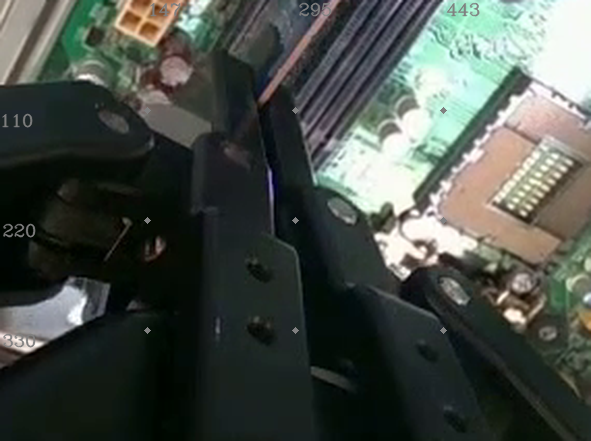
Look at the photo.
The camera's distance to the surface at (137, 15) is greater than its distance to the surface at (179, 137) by 3.2 centimeters.
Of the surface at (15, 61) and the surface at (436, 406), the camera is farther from the surface at (15, 61).
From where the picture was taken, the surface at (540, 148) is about 20.3 centimeters away.
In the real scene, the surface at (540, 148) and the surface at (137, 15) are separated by 10.3 centimeters, point to point.
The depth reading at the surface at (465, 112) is 19.6 centimeters.
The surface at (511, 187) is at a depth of 20.9 centimeters.
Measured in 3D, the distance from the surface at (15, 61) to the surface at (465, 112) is 10.7 centimeters.
